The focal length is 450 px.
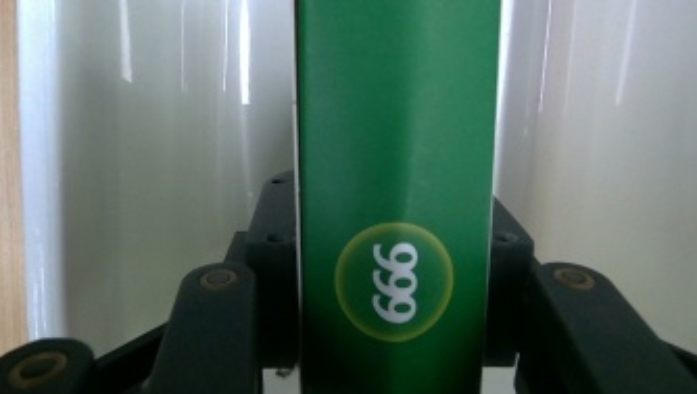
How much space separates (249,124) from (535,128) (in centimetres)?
13.6

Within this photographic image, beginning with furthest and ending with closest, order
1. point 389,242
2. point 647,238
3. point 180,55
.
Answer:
point 647,238 → point 180,55 → point 389,242

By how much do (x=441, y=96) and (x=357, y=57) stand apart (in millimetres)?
13

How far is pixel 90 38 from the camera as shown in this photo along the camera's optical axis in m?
0.194

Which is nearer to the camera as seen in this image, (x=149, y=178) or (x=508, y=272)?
(x=508, y=272)

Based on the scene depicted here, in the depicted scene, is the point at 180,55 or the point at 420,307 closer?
the point at 420,307

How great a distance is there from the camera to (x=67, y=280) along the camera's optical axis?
20.9cm

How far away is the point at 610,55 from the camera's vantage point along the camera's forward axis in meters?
0.220

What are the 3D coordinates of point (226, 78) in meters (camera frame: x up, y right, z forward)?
(0.054, -0.056, 0.203)

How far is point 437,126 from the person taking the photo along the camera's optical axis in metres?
0.066

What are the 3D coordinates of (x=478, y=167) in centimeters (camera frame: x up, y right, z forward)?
(0.4, 1.9, 6.8)

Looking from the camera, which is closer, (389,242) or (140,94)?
(389,242)

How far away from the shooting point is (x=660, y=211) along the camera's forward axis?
0.235 m

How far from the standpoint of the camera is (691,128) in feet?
0.755

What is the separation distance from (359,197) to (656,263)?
0.770ft

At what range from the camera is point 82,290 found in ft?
0.693

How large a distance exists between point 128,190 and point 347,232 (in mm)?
172

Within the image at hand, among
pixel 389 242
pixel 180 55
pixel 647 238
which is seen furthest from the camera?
pixel 647 238

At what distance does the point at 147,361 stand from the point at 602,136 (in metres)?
0.227

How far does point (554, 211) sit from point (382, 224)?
18.8cm

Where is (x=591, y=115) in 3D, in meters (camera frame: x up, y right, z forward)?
(0.040, 0.118, 0.223)

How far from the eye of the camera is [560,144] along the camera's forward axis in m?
0.223

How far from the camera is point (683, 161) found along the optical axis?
9.14 inches
